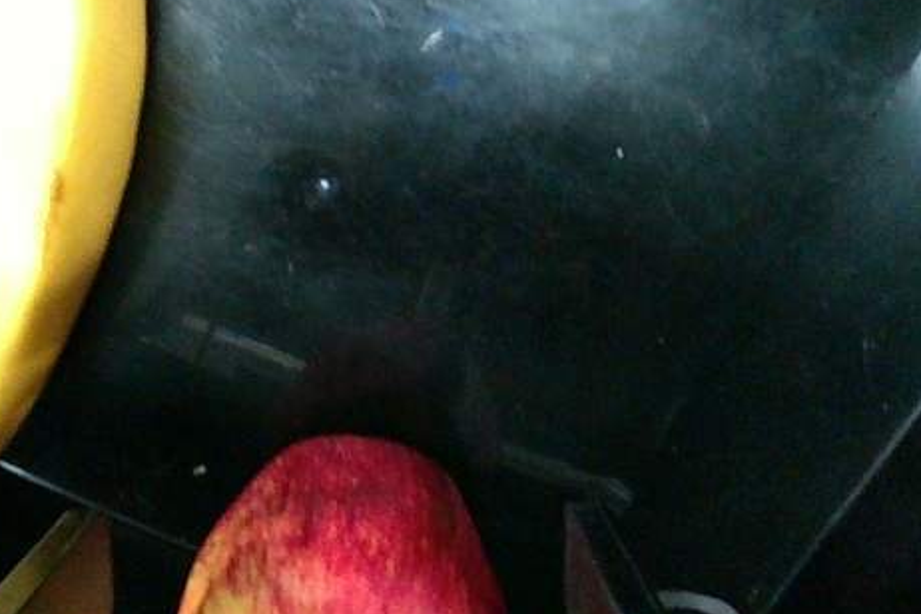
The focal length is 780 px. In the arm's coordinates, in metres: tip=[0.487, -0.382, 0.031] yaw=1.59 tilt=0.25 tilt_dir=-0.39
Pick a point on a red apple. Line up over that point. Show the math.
Red apple: at (345, 573)
Spot straight below the gripper: (342, 524)
Error right in the image ≈ 0.004 m
Error up in the image ≈ 0.001 m
Image right, in the arm's axes = (cos(yaw), sin(yaw)) = (cos(1.59), sin(1.59)) = (-0.019, 1.000)
Image up, in the arm's axes = (-sin(yaw), cos(yaw)) = (-1.000, -0.019)
Move = error right · image right + error up · image up = 0.004 · (-0.019, 1.000) + 0.001 · (-1.000, -0.019) = (-0.001, 0.004) m
Goal = tip + move = (0.487, -0.382) + (-0.001, 0.004) = (0.486, -0.378) m
Length of the move = √((-0.001)² + 0.004²) = 0.004 m
Lined up to begin with (within 0.02 m)? 0.004 < 0.02, so yes
